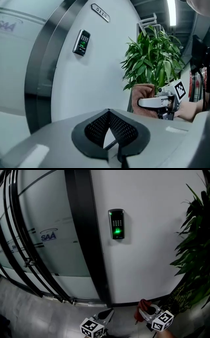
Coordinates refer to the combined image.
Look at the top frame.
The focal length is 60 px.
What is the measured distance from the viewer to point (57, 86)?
0.355m

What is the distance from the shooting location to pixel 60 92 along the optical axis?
374 mm

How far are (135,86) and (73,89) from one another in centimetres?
39.3

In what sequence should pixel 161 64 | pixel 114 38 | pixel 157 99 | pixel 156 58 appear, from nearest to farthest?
1. pixel 157 99
2. pixel 161 64
3. pixel 156 58
4. pixel 114 38

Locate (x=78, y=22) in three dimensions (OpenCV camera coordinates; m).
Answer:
(-0.210, -0.455, 0.349)

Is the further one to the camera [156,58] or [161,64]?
[156,58]

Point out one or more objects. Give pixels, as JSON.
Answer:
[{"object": "small number plate", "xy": [100, 12]}]

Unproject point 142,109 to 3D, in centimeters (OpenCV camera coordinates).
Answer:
(11.7, 8.3, 18.2)

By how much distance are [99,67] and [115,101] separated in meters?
0.460

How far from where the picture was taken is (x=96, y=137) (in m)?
0.076

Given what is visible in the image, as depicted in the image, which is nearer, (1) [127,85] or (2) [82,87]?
(2) [82,87]

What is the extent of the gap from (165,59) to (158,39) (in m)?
0.191

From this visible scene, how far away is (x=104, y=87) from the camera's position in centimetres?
62.3

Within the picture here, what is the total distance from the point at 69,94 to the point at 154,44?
0.830 meters

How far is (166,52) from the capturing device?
0.401 m

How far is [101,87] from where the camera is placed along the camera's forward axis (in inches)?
23.80

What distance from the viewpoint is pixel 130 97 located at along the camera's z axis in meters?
1.100

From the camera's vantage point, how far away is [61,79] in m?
0.366
